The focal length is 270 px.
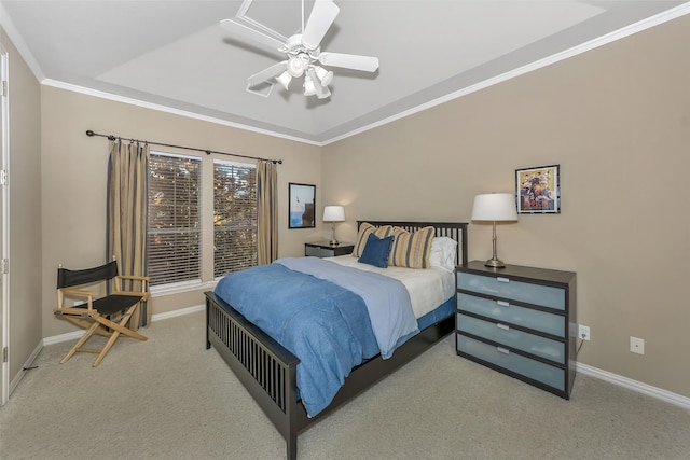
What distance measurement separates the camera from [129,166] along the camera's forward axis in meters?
3.26

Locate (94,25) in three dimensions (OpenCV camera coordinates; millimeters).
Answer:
(-2090, -1708, 2240)

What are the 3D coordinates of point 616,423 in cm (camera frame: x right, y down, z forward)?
(180, 129, 179)

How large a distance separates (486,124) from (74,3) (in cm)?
376

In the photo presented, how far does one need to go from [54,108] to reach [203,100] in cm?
147

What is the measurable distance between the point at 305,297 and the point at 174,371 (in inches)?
61.5

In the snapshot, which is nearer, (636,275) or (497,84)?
(636,275)

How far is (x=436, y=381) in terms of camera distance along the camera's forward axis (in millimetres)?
2250

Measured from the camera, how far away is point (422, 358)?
2621 mm

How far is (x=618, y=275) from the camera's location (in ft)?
7.27

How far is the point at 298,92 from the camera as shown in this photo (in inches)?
155

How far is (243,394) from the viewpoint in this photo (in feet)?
6.89

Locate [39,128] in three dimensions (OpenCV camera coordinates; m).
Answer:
(-3.14, -1.04, 2.76)

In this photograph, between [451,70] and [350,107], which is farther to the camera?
[350,107]

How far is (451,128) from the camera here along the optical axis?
3.28 m

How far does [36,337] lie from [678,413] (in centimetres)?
544

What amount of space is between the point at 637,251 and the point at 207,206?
15.6 ft

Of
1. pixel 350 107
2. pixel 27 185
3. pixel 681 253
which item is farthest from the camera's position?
pixel 350 107

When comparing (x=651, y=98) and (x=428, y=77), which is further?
(x=428, y=77)

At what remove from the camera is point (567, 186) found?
2.45 metres

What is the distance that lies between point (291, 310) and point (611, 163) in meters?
2.82

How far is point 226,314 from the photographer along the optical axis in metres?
2.28

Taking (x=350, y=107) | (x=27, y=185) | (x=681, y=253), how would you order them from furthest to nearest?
(x=350, y=107) → (x=27, y=185) → (x=681, y=253)
